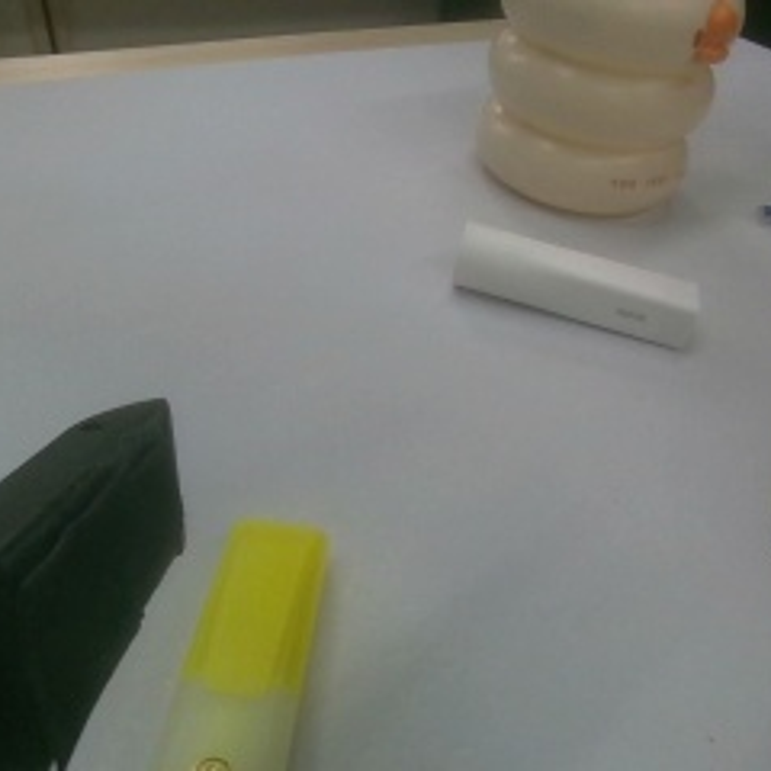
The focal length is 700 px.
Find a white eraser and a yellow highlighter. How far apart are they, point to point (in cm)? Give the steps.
White eraser: at (634, 300), depth ≈ 24.8 cm
Yellow highlighter: at (236, 701), depth ≈ 13.3 cm
Offset in the image plane ≈ 14.4 cm
Depth offset = 24.8 − 13.3 = 11.5 cm
Straight-line distance = √(offset in the image plane² + depth offset²) = √(14.4² + 11.5²) = 18.4 cm
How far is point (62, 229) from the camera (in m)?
0.267
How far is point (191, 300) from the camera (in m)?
0.245
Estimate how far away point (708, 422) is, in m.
0.230
